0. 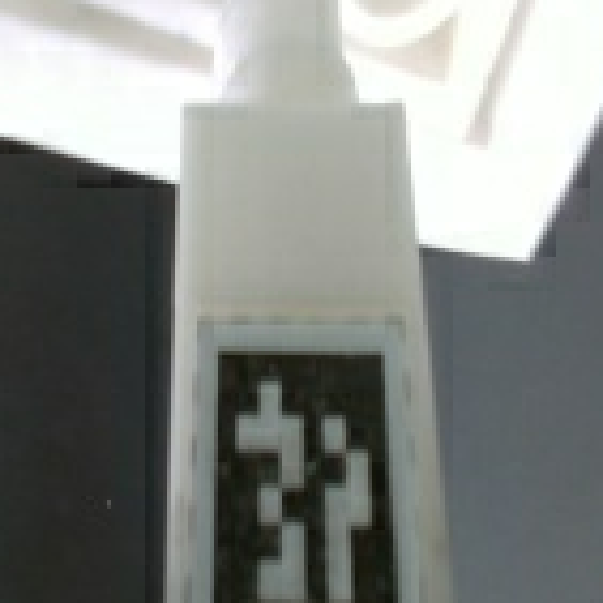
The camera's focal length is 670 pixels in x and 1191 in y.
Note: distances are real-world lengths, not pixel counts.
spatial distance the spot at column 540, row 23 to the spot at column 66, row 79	9.6 cm
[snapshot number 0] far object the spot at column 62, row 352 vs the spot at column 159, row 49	the spot at column 62, row 352
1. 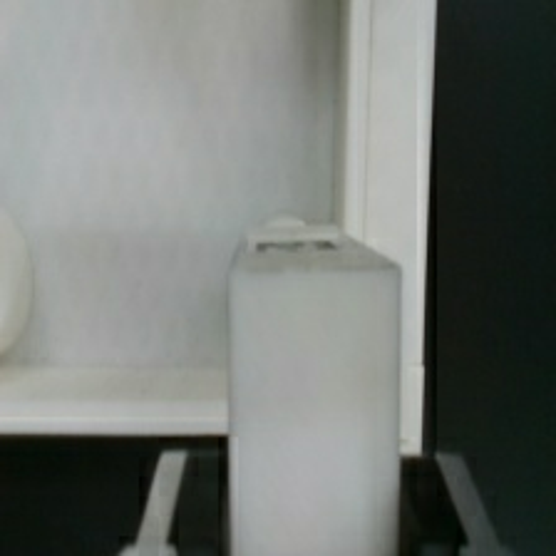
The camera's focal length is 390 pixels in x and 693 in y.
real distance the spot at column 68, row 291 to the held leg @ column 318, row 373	13.1 cm
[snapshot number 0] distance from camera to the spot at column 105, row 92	14.1 cm
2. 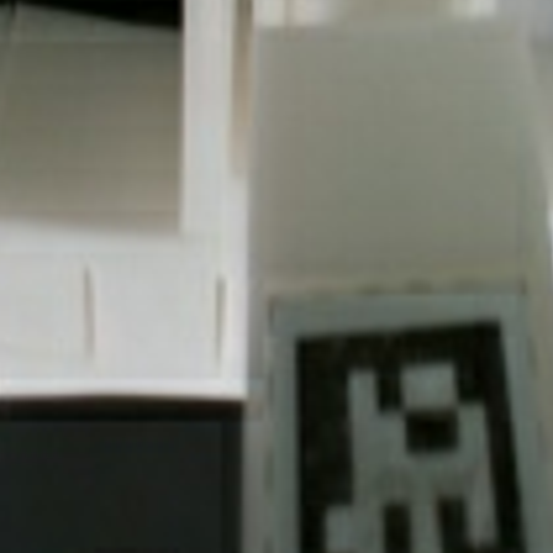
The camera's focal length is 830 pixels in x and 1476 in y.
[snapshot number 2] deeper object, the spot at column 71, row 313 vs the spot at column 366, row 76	the spot at column 71, row 313
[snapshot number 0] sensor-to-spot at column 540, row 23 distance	13.8 cm
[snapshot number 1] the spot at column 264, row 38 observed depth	15.0 cm
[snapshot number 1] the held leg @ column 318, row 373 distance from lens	6.6 cm
